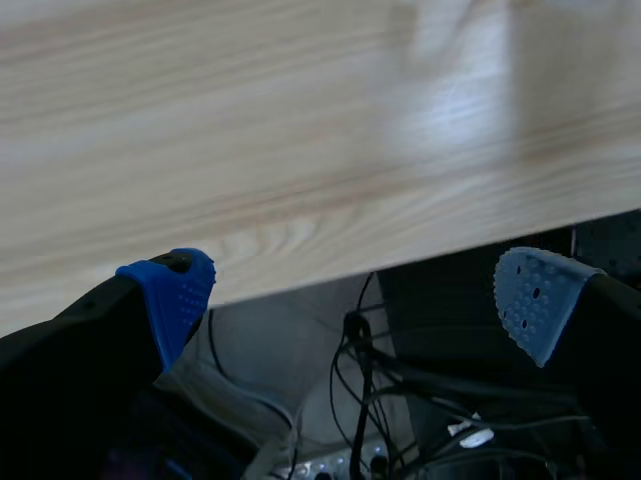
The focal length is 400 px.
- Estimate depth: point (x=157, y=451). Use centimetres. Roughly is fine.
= 77
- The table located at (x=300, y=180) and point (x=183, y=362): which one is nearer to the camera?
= table located at (x=300, y=180)
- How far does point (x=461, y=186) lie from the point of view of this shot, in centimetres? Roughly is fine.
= 21
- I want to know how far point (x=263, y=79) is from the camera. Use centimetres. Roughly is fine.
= 23
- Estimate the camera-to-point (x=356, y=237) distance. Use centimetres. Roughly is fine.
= 21
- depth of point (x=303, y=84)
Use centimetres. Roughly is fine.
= 23
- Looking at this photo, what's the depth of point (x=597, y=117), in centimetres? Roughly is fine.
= 21
